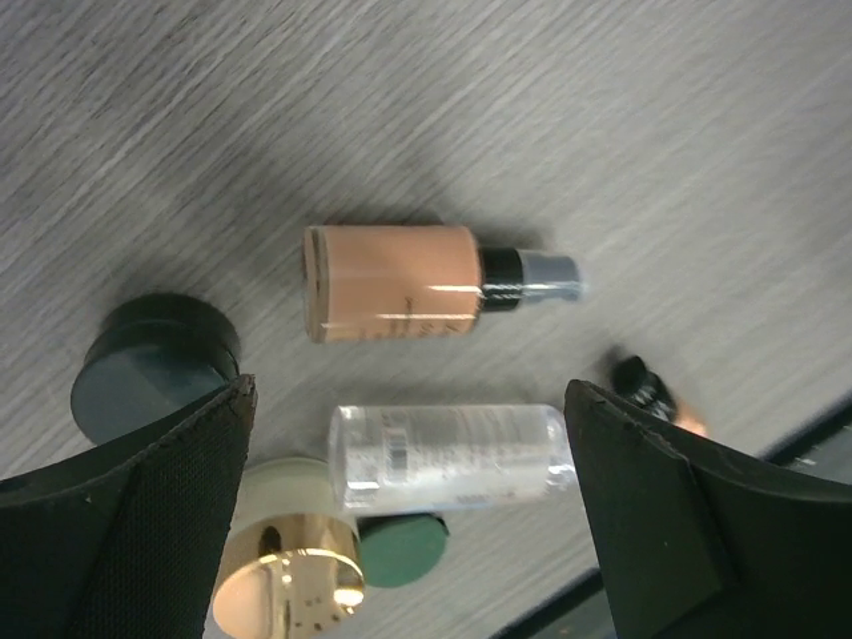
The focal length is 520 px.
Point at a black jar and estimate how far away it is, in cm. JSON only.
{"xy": [145, 365], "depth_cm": 14.7}
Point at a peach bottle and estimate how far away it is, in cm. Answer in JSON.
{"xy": [393, 282], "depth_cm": 15.4}
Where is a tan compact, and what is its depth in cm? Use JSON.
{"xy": [285, 575], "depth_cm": 18.7}
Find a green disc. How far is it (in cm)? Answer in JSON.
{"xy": [401, 550], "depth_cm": 25.5}
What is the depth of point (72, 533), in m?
0.069
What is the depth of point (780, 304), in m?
0.252
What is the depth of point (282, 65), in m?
0.147
